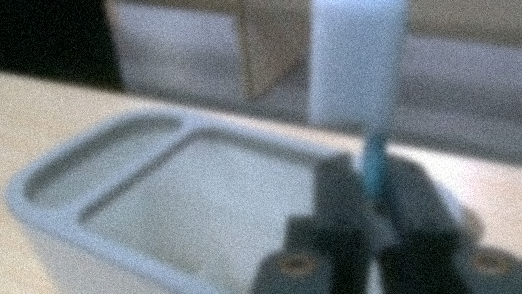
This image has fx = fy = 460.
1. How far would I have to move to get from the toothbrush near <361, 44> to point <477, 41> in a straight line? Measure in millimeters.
1460 mm
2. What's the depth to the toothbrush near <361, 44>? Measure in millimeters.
86 mm
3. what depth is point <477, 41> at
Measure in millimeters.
1351 mm
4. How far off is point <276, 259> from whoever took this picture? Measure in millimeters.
72 mm
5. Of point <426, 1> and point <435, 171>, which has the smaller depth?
point <435, 171>
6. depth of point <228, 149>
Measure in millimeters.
197 mm
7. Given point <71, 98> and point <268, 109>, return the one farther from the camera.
point <268, 109>
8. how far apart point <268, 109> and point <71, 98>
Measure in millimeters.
1298 mm
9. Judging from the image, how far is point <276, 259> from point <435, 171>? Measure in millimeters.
296 mm
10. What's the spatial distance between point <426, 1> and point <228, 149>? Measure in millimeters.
1348 mm
